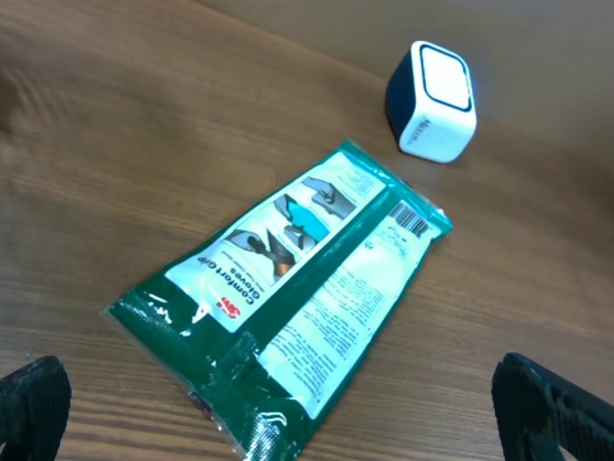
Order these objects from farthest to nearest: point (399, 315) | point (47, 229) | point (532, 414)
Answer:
point (399, 315), point (47, 229), point (532, 414)

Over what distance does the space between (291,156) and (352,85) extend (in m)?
0.21

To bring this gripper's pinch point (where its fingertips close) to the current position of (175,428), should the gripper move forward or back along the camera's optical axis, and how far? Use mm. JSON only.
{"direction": "forward", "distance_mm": 124}

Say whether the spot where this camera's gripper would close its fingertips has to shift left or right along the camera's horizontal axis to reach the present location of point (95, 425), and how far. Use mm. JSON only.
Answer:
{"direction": "left", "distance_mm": 101}

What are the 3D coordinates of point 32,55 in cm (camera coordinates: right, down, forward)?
(-23.9, -15.2, 34.5)

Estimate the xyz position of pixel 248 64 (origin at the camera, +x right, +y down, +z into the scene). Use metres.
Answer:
(-0.069, -0.195, 0.484)

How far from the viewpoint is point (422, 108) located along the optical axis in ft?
1.54

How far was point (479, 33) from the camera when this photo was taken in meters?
0.58

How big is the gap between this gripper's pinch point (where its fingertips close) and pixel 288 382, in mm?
165

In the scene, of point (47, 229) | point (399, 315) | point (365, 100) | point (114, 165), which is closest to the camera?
point (47, 229)

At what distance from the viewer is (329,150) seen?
17.50 inches

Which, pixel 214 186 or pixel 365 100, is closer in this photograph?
pixel 214 186

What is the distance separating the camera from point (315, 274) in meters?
0.31

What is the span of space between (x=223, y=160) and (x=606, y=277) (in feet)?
1.58

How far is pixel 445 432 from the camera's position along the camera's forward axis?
0.29m

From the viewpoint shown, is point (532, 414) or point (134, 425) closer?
point (532, 414)

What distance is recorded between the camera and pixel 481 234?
466mm

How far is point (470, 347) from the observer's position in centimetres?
35.1

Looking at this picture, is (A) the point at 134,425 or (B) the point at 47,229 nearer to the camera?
(A) the point at 134,425

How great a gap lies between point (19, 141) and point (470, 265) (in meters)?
0.41

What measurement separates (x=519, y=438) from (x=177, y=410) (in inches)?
7.44

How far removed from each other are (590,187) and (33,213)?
76.9cm

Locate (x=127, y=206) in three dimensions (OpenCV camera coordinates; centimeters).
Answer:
(-13.0, -1.7, 29.2)

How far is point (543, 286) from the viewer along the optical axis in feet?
1.49

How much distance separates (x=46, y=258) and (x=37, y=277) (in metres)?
0.01

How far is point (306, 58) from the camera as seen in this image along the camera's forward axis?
558 millimetres

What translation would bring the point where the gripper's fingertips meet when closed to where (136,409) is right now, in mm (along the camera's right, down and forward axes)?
(-85, 62, 121)
